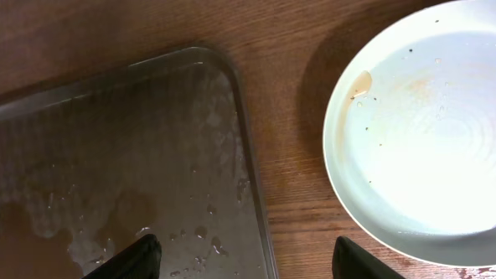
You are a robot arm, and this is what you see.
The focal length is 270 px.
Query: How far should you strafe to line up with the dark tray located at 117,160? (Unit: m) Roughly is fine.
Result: 0.14 metres to the left.
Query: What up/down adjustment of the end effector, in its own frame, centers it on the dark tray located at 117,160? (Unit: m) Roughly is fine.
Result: 0.06 metres down.
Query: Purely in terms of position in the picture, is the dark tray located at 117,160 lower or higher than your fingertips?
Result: Higher.
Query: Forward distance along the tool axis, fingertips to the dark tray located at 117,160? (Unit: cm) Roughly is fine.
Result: 19 centimetres.
